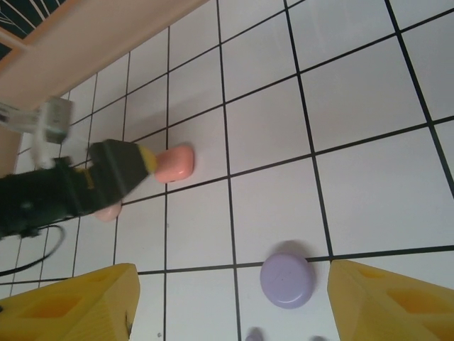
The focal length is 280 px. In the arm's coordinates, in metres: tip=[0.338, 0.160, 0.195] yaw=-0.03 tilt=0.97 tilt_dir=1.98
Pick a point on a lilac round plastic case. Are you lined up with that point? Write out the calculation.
Lilac round plastic case: pixel (286, 280)
Where the gripper would land if lowered vertically: (347, 279)
Gap right in the image ≈ -0.048 m
Gap up in the image ≈ 0.000 m
Image right, in the arm's axes = (cos(yaw), sin(yaw)) = (cos(-0.03), sin(-0.03)) = (1.000, -0.030)
Image up, in the arm's axes = (-sin(yaw), cos(yaw)) = (0.030, 1.000)
Move = gap right × image right + gap up × image up = -0.048 × (1.000, -0.030) + 0.000 × (0.030, 1.000) = (-0.048, 0.001) m
Target = tip + move = (0.338, 0.160) + (-0.048, 0.001) = (0.290, 0.161) m
Length of the move = √((-0.048)² + 0.001²) = 0.048 m
Lined up (within 0.02 m)? 0.048 ≥ 0.02, so no
